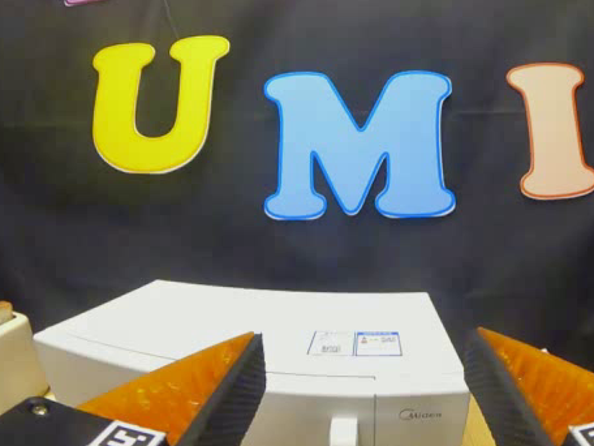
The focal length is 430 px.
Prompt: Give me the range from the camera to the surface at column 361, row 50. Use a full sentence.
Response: The depth of the surface at column 361, row 50 is 72.7 centimeters.

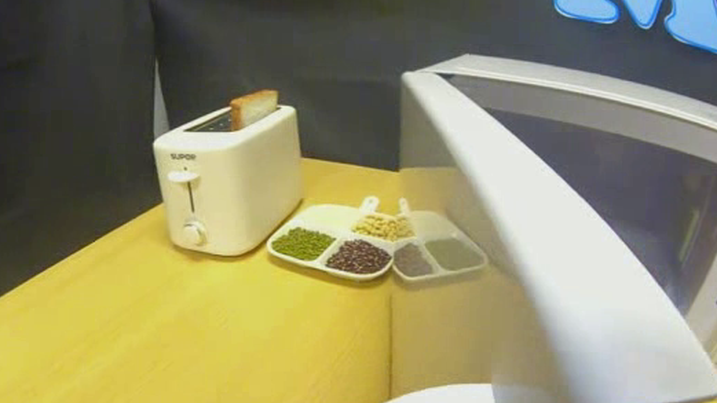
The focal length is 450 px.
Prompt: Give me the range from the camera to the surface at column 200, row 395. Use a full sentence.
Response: The depth of the surface at column 200, row 395 is 31.3 centimeters.

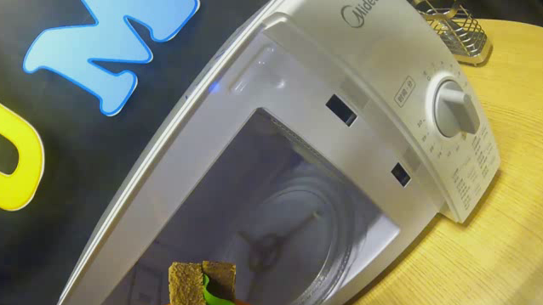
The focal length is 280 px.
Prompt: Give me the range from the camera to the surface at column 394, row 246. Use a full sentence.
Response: The depth of the surface at column 394, row 246 is 22.4 centimeters.

